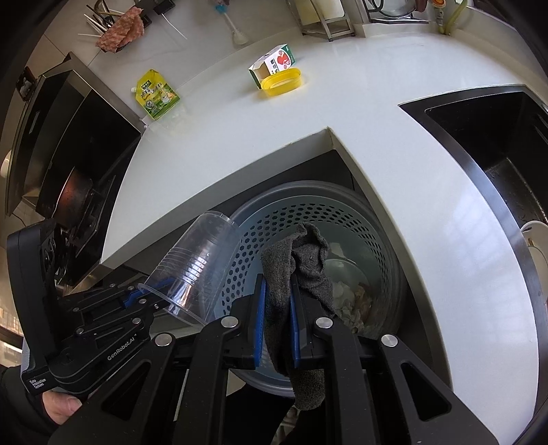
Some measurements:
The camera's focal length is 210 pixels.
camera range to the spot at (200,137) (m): 0.33
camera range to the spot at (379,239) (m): 0.22
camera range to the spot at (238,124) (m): 0.29
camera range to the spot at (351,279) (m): 0.43
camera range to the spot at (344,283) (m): 0.43
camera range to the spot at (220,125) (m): 0.32
